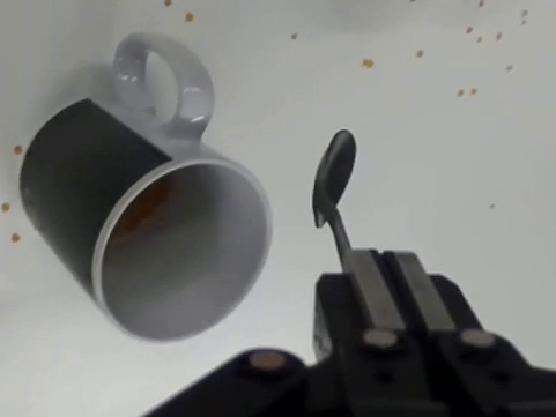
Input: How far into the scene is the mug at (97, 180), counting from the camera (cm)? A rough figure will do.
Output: 33
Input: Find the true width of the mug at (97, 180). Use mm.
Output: 81
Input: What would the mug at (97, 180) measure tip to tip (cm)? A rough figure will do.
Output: 12
